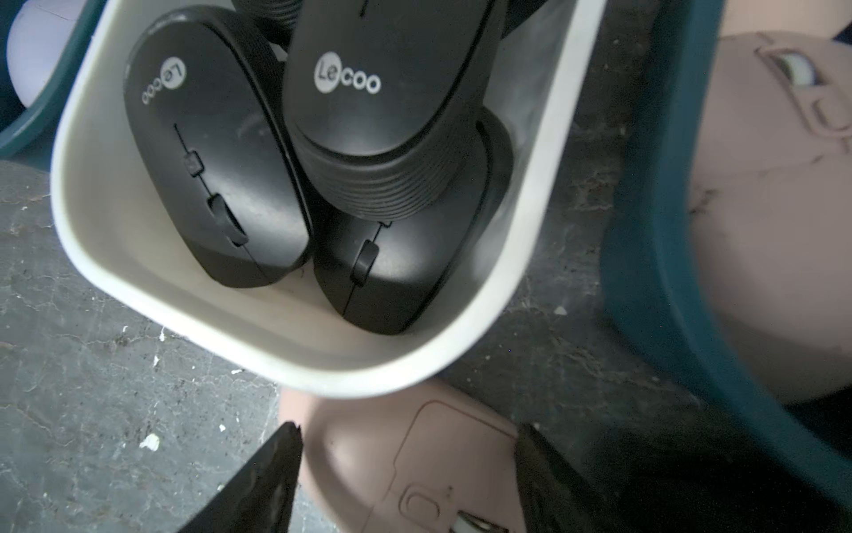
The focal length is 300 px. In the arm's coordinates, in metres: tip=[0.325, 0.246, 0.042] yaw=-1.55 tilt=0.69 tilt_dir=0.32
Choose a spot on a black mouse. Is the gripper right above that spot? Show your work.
Black mouse: pixel (202, 76)
Where the gripper would land: (411, 437)
Error right in the image: about -0.060 m
Error up in the image: about 0.104 m
Image right, in the arm's axes = (cos(yaw), sin(yaw)) = (cos(-1.55), sin(-1.55)) = (0.021, -1.000)
Image up, in the arm's axes = (-sin(yaw), cos(yaw)) = (1.000, 0.021)
Move = error right * image right + error up * image up = -0.060 * (0.021, -1.000) + 0.104 * (1.000, 0.021) = (0.103, 0.062) m
Target = tip + move = (0.325, 0.246) + (0.103, 0.062) = (0.428, 0.308) m
Length of the move = sqrt(0.103^2 + 0.062^2) = 0.120 m
Lined up (within 0.02 m)? 0.120 >= 0.02, so no
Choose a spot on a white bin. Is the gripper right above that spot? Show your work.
White bin: pixel (149, 267)
Where the gripper would land: (411, 437)
Error right in the image: about -0.093 m
Error up in the image: about 0.051 m
Image right, in the arm's axes = (cos(yaw), sin(yaw)) = (cos(-1.55), sin(-1.55)) = (0.021, -1.000)
Image up, in the arm's axes = (-sin(yaw), cos(yaw)) = (1.000, 0.021)
Move = error right * image right + error up * image up = -0.093 * (0.021, -1.000) + 0.051 * (1.000, 0.021) = (0.049, 0.094) m
Target = tip + move = (0.325, 0.246) + (0.049, 0.094) = (0.374, 0.340) m
Length of the move = sqrt(0.049^2 + 0.094^2) = 0.106 m
Lined up (within 0.02 m)? 0.106 >= 0.02, so no
